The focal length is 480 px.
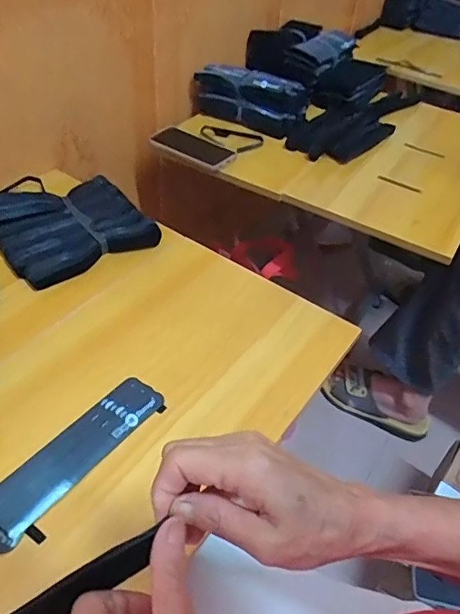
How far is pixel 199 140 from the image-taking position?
956 mm

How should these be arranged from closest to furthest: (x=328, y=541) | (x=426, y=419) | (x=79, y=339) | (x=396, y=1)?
(x=328, y=541), (x=79, y=339), (x=426, y=419), (x=396, y=1)

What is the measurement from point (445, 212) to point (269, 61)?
53.4 centimetres

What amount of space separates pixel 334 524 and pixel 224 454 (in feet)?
0.23

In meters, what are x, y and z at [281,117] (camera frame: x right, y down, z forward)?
(0.106, -0.392, 0.994)

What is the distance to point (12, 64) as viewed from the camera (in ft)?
2.37

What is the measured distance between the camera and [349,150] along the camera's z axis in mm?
1122

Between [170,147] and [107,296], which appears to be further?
[170,147]

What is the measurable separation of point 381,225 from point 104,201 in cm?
57.2

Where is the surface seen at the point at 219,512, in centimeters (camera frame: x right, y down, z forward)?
(-0.6, 10.9, 25.3)

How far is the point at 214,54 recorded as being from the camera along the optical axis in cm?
116.3

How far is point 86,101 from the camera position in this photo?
0.85m

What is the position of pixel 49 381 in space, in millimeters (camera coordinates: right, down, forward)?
(-211, 87, 563)

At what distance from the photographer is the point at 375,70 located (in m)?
1.26

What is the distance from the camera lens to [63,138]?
853mm

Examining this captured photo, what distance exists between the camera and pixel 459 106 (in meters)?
1.39

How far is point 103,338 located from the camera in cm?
61.5

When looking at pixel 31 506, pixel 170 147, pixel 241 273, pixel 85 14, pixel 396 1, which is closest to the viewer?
pixel 31 506

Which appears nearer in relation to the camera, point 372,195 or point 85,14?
point 85,14

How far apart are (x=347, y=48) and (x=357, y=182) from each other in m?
0.40

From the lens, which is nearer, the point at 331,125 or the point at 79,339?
the point at 79,339

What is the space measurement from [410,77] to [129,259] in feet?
3.66

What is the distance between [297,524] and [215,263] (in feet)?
1.58
